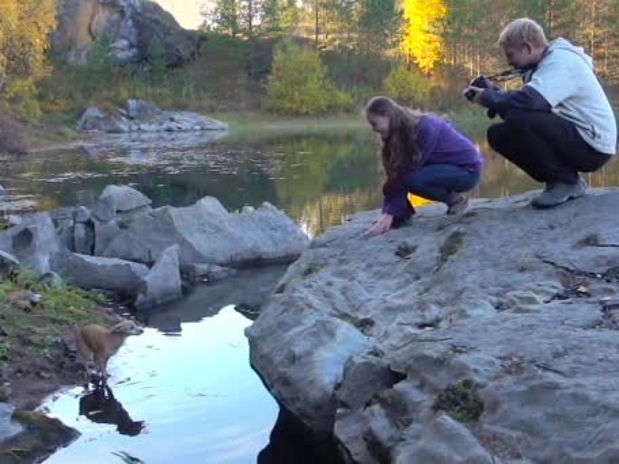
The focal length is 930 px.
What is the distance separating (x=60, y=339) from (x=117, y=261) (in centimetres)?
296

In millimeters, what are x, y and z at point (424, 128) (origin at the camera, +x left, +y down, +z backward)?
(-881, -797, -7162)

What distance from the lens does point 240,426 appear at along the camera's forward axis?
19.7ft

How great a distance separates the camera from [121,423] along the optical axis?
6140mm

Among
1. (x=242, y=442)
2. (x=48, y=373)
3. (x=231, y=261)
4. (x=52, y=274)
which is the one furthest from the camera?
(x=231, y=261)

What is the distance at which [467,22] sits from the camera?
6600 cm

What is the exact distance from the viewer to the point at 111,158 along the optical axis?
31.4 meters

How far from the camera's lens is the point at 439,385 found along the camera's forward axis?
4.20m

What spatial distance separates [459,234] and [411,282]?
565 mm

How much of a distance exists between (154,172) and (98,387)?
18.7 metres

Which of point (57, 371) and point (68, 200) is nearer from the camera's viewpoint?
point (57, 371)

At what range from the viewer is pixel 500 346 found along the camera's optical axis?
4.27 metres

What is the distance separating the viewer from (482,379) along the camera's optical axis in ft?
13.2

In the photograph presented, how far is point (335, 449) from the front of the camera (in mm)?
5311

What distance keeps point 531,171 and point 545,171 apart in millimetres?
124

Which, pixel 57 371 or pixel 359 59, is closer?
pixel 57 371

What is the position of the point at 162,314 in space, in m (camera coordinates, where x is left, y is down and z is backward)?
(1.49, 0.83, -9.48)

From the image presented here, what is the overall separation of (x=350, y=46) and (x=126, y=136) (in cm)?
3037

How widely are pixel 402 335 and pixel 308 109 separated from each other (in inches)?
2116

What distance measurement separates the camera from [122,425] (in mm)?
6116

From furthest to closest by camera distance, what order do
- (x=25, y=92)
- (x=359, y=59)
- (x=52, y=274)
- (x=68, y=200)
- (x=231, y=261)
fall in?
(x=359, y=59) > (x=25, y=92) > (x=68, y=200) > (x=231, y=261) > (x=52, y=274)

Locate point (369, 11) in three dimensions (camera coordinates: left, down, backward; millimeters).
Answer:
(-4500, -16430, -69557)

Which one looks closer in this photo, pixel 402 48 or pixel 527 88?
pixel 527 88
